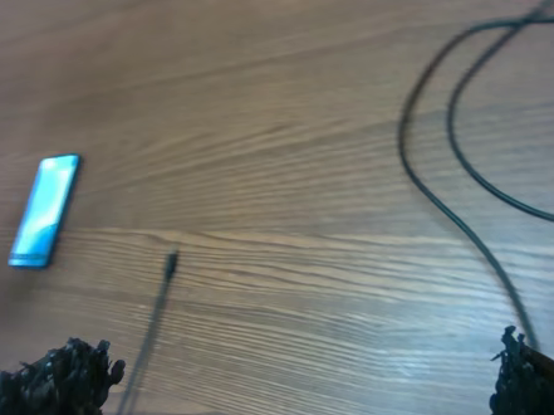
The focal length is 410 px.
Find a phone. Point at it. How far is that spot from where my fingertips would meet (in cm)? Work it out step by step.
Where the fingertips would meet: at (304, 364), depth ≈ 9.5 cm
Phone: at (30, 253), depth ≈ 52.0 cm
Ahead = object depth − fingertip depth = 52.0 − 9.5 = 42.5 cm
Right of the fingertips ≈ -35.3 cm
Down from the fingertips ≈ 1.5 cm
Straight-line distance = √(ahead² + right² + down²) = √(42.5² + (-35.3)² + 1.5²) = 55.3 cm
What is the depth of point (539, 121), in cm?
32.7
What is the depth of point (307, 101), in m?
0.431
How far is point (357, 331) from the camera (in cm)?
32.9
